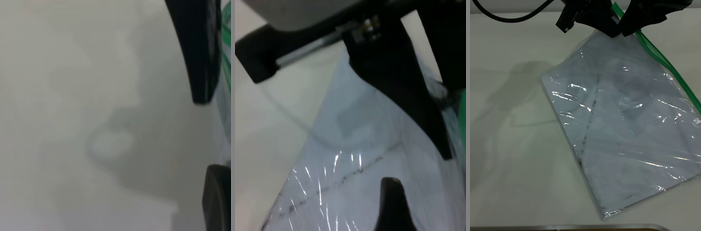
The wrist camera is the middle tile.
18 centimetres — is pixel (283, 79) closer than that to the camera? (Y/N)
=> N
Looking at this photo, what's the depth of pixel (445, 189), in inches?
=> 11.2 inches
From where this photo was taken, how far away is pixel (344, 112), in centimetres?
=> 32.3 centimetres
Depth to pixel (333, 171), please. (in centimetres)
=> 30.9 centimetres
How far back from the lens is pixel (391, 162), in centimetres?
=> 30.0 centimetres
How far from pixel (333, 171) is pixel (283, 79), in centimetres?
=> 12.7 centimetres
